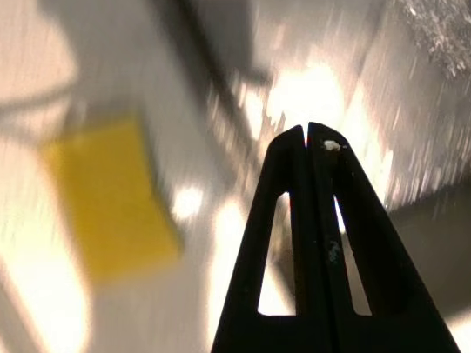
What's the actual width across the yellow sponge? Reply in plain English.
Width-wise, the yellow sponge comes in at 2 in.
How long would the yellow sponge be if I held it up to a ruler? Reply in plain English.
The estimated length of the yellow sponge is 4 in.
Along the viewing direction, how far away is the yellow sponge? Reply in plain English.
Seen from the camera, the yellow sponge lies at a depth of 13 in.
